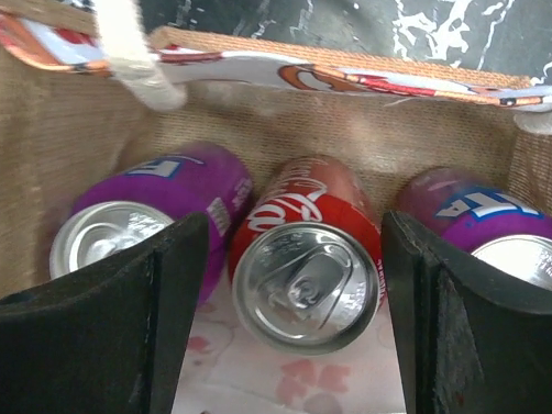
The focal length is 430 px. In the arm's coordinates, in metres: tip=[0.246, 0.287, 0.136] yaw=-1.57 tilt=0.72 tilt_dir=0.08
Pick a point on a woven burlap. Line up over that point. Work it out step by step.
Woven burlap: pixel (47, 134)
Where the gripper would land: (296, 214)
Offset right in the image ≈ -0.085 m
Offset up in the image ≈ 0.028 m
Image right, in the arm's axes = (cos(yaw), sin(yaw)) = (cos(-1.57), sin(-1.57)) = (0.001, -1.000)
Image up, in the arm's axes = (-sin(yaw), cos(yaw)) = (1.000, 0.001)
Move = offset right * image right + offset up * image up = -0.085 * (0.001, -1.000) + 0.028 * (1.000, 0.001) = (0.028, 0.085) m
New position = tip + move = (0.246, 0.287) + (0.028, 0.085) = (0.274, 0.372) m
Distance to move = sqrt(0.028^2 + 0.085^2) = 0.089 m
Lined up to begin with (within 0.02 m)? 0.089 >= 0.02, so no
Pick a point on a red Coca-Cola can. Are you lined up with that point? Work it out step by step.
Red Coca-Cola can: pixel (304, 257)
Where the gripper would land: (296, 214)
Offset right in the image ≈ 0.003 m
Offset up in the image ≈ -0.015 m
Image right, in the arm's axes = (cos(yaw), sin(yaw)) = (cos(-1.57), sin(-1.57)) = (0.001, -1.000)
Image up, in the arm's axes = (-sin(yaw), cos(yaw)) = (1.000, 0.001)
Move = offset right * image right + offset up * image up = 0.003 * (0.001, -1.000) + (-0.015) * (1.000, 0.001) = (-0.015, -0.003) m
New position = tip + move = (0.246, 0.287) + (-0.015, -0.003) = (0.231, 0.284) m
Distance to move = sqrt((-0.015)^2 + (-0.003)^2) = 0.015 m
Lined up (within 0.02 m)? 0.015 < 0.02, so yes
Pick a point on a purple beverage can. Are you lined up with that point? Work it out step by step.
Purple beverage can: pixel (479, 219)
Where the gripper would land: (296, 214)
Offset right in the image ≈ 0.070 m
Offset up in the image ≈ -0.004 m
Image right, in the arm's axes = (cos(yaw), sin(yaw)) = (cos(-1.57), sin(-1.57)) = (0.001, -1.000)
Image up, in the arm's axes = (-sin(yaw), cos(yaw)) = (1.000, 0.001)
Move = offset right * image right + offset up * image up = 0.070 * (0.001, -1.000) + (-0.004) * (1.000, 0.001) = (-0.004, -0.070) m
New position = tip + move = (0.246, 0.287) + (-0.004, -0.070) = (0.242, 0.217) m
Distance to move = sqrt((-0.004)^2 + (-0.070)^2) = 0.070 m
Lined up (within 0.02 m)? 0.070 >= 0.02, so no
